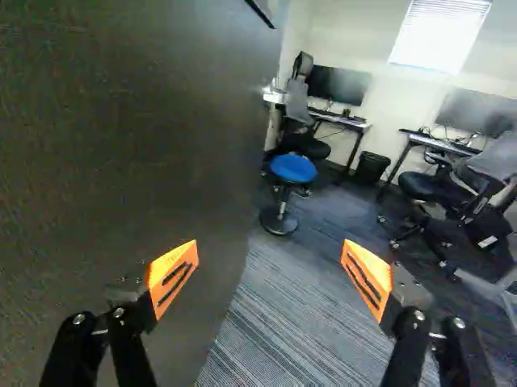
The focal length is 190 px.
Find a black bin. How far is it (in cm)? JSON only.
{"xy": [371, 166], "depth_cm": 249.4}
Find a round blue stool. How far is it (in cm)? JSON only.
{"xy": [292, 169], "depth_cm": 124.8}
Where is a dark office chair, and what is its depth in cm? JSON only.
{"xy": [436, 187], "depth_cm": 144.0}
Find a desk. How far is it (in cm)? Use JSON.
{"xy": [343, 121], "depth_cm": 222.3}
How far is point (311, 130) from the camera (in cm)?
219.2
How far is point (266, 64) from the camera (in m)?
0.50
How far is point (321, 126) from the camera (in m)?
2.90
